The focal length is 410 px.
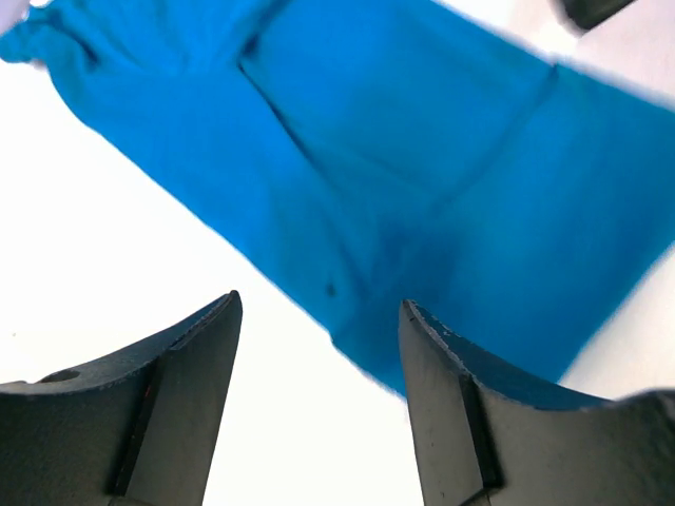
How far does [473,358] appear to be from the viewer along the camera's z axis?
9.0 centimetres

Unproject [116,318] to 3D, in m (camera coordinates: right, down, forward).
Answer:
(-0.165, 0.048, 0.308)

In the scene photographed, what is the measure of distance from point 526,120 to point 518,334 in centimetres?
12.5

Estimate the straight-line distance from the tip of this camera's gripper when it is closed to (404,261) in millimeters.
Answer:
107

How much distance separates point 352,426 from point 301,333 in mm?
65

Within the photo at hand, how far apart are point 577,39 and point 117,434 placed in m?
0.298

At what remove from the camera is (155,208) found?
31.3cm

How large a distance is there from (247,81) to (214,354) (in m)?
0.222

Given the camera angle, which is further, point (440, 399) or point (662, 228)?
point (662, 228)

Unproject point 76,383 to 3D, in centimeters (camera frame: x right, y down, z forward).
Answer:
(-4.3, 2.1, 6.8)

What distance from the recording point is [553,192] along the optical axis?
0.231 metres

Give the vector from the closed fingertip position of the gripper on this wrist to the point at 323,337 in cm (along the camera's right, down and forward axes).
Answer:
(-0.2, 3.4, 11.3)

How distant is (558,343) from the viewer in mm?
213

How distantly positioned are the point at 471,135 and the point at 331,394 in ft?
0.592

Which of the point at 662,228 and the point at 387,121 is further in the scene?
the point at 387,121

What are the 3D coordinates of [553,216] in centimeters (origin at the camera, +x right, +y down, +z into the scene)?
(12.1, -2.2, 22.8)

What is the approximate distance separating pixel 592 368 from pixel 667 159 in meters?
0.118

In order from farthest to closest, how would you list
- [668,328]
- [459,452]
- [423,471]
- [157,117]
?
[157,117]
[668,328]
[423,471]
[459,452]

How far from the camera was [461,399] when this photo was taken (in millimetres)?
75

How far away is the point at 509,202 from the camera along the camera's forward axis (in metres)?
0.236

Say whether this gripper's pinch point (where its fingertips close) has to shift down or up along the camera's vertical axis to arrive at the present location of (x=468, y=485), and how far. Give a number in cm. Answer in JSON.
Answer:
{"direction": "down", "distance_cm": 2.3}

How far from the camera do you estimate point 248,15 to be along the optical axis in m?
0.296

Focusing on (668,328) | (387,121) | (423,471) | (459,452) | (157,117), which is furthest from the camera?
(157,117)

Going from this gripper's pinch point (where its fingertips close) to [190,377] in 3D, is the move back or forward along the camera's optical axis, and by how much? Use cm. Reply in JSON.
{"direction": "back", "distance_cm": 4.9}

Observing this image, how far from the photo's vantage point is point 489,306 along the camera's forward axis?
22.6 cm

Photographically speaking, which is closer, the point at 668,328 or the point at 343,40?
the point at 668,328

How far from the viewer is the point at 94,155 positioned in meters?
0.337
